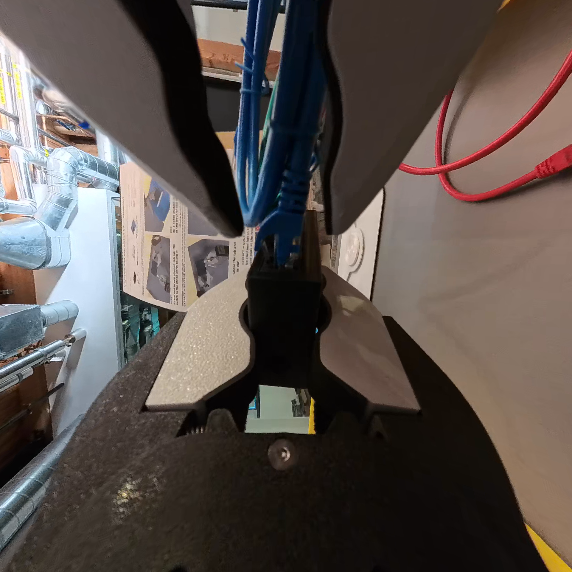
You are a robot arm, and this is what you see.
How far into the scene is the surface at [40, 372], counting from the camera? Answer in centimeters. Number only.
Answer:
263.5
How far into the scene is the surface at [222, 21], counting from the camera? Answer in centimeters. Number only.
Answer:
387.1
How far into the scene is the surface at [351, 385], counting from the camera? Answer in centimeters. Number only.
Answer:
6.7
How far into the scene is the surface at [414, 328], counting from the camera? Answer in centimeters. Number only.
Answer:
30.1
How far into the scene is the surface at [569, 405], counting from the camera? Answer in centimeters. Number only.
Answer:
15.3
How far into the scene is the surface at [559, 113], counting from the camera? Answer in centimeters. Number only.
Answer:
16.5
